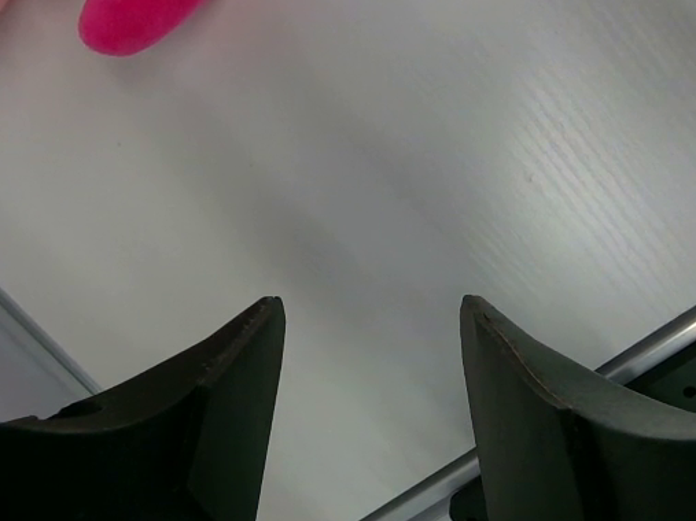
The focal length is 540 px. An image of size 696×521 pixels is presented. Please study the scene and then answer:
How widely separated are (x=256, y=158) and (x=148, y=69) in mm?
73

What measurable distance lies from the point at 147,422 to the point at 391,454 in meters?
0.28

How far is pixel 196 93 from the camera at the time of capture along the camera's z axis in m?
0.28

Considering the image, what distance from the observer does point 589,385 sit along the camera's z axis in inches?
3.30

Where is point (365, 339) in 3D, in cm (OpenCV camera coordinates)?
(1.0, 4.4, 30.0)

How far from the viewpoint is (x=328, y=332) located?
0.30 metres

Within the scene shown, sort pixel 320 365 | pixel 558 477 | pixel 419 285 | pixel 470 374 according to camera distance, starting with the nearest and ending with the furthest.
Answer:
pixel 558 477, pixel 470 374, pixel 419 285, pixel 320 365

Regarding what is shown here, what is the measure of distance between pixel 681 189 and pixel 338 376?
20.1 cm

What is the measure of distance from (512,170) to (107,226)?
0.23 m

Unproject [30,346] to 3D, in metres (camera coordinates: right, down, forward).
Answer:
(-0.220, 0.059, 0.380)

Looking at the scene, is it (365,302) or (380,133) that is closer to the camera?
(380,133)

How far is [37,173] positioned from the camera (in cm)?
31.4

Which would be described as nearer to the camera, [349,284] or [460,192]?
[460,192]

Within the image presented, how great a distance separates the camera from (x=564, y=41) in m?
0.23

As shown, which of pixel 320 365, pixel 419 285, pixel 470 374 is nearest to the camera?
pixel 470 374

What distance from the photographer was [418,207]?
27.0 cm

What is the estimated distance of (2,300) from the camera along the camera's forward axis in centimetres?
35.9

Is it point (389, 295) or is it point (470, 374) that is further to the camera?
point (389, 295)

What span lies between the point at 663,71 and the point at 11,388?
45.1 centimetres

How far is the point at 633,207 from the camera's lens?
0.808 ft

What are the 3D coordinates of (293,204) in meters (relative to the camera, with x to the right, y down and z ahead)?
(-0.029, -0.030, 0.284)

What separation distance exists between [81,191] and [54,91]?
5.6cm

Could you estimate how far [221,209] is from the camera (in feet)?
0.97
